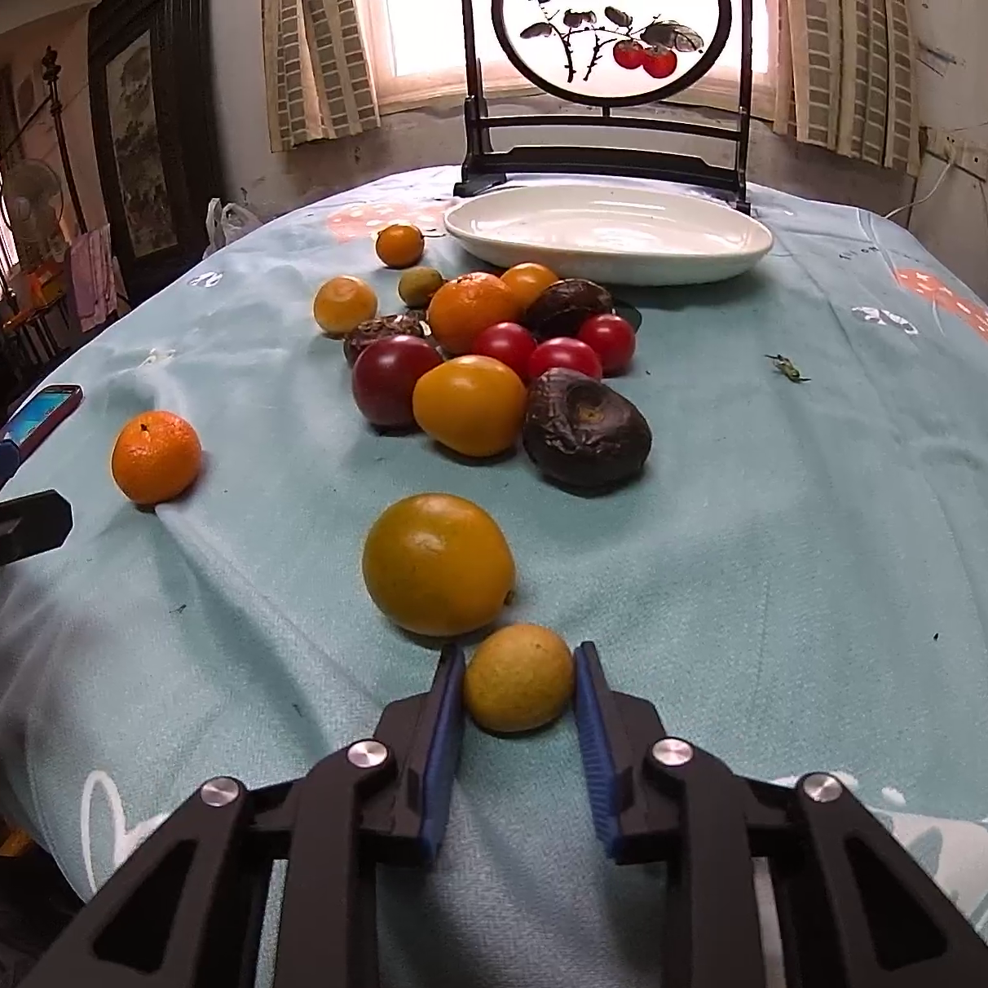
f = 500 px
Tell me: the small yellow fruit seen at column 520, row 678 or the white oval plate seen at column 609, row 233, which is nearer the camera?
the small yellow fruit
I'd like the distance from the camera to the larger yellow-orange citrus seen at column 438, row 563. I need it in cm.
roughly 12 cm
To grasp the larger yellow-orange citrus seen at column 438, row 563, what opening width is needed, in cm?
roughly 4 cm
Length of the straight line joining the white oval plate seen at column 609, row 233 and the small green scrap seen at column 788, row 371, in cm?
roughly 23 cm
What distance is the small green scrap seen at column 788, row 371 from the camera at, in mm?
roughly 219 mm
